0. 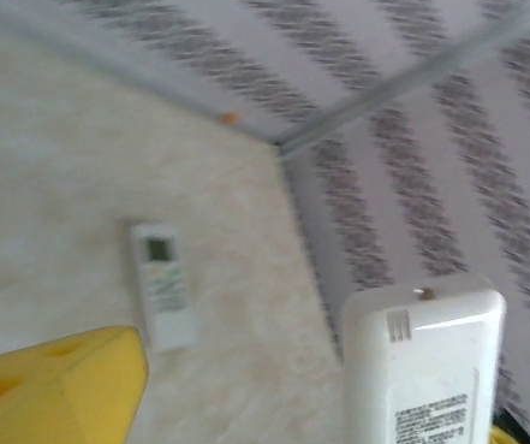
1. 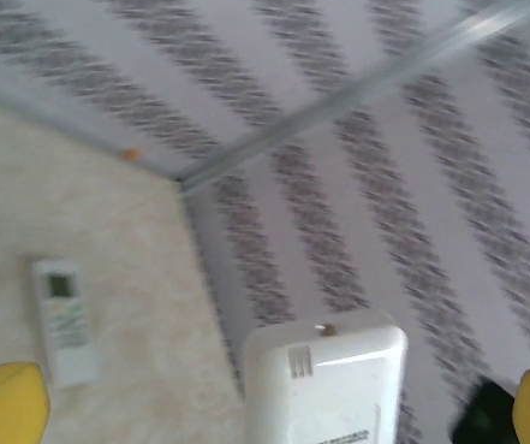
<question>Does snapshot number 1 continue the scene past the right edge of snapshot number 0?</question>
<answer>yes</answer>
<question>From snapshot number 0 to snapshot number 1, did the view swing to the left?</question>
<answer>no</answer>
